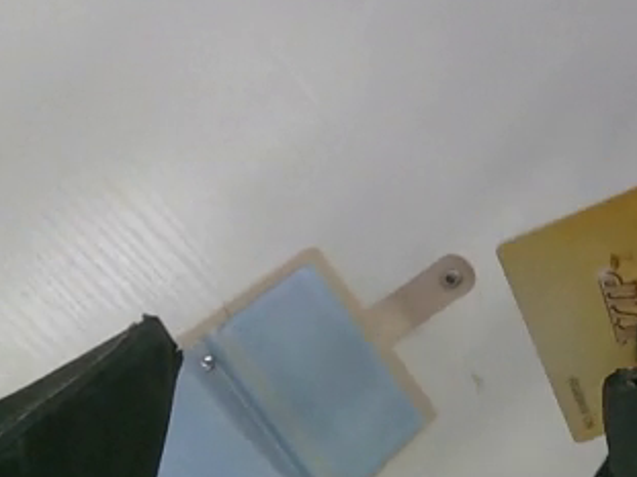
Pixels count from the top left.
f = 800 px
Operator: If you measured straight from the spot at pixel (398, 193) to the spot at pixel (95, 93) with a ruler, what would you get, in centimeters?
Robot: About 15.4 centimeters.
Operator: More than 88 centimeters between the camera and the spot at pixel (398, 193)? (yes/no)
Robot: No.
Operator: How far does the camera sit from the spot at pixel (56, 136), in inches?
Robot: About 14.2 inches.
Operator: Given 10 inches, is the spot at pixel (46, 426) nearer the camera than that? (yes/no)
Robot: Yes.
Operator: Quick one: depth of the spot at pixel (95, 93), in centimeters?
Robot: About 37.4 centimeters.
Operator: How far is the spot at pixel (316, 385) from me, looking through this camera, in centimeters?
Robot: About 36.4 centimeters.
